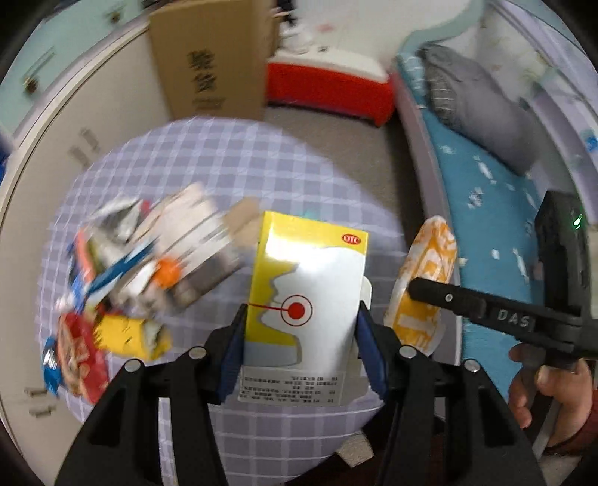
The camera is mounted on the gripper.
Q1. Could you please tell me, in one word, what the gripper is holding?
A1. Box

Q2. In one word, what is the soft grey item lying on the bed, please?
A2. Pillow

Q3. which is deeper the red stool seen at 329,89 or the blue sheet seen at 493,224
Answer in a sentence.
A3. The red stool is further away.

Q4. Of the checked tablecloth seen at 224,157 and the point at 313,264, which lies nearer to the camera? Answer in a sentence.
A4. It's the point at 313,264.

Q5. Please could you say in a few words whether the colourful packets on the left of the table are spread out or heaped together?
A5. Heaped together

